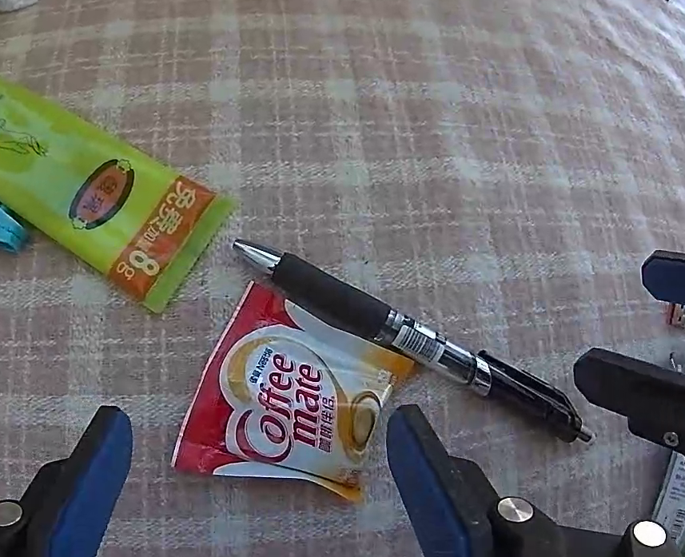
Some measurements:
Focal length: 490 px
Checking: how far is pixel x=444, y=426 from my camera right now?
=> Pixel x=444, y=426 sits about 0.157 m away.
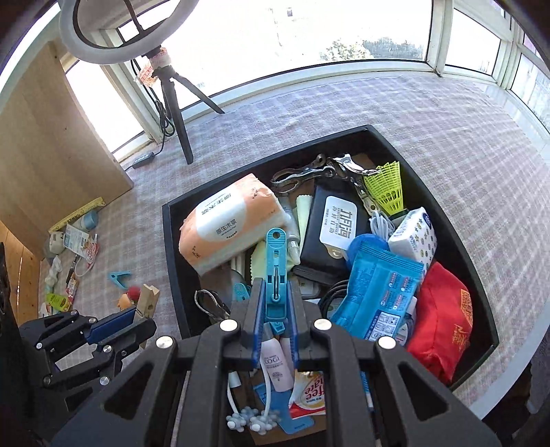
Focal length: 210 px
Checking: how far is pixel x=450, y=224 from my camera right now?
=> Pixel x=450, y=224 sits about 0.180 m away.
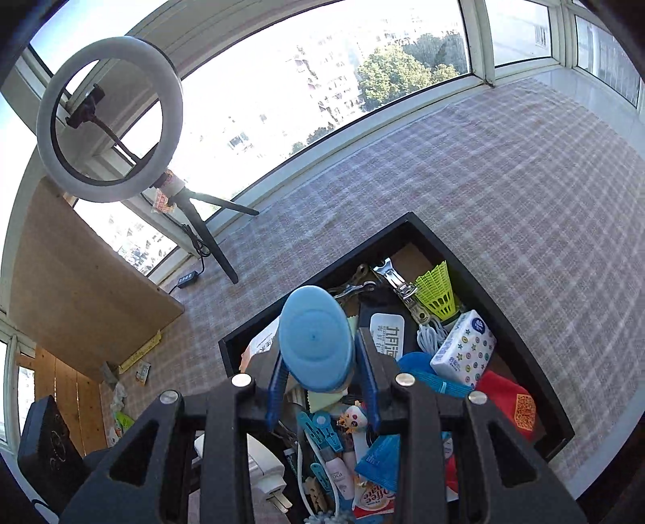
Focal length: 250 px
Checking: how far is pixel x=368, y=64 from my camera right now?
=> Pixel x=368, y=64 sits about 0.386 m away.
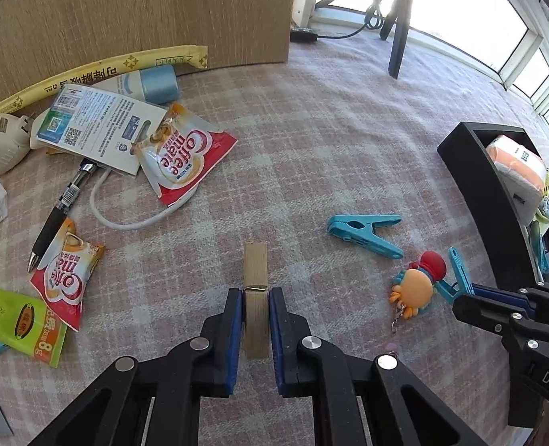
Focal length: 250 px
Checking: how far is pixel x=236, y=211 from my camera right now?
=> Pixel x=236, y=211 sits about 0.151 m away.
